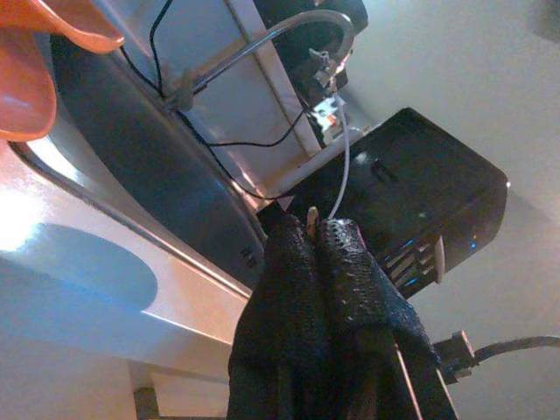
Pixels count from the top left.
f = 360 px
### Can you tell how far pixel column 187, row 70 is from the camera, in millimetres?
604 mm

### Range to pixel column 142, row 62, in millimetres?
576 mm

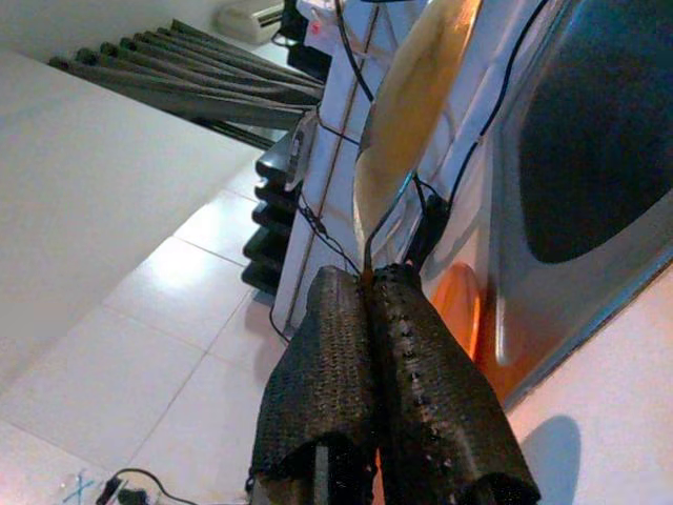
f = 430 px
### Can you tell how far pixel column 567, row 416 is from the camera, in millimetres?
152 mm

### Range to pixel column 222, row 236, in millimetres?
1143 mm

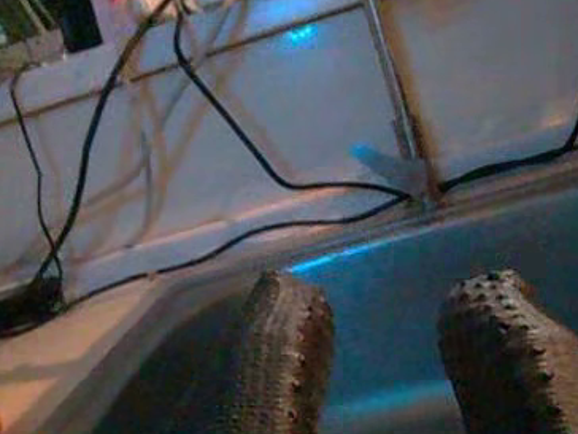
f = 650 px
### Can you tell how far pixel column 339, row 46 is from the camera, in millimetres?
587 mm

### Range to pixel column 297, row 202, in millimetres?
641 mm

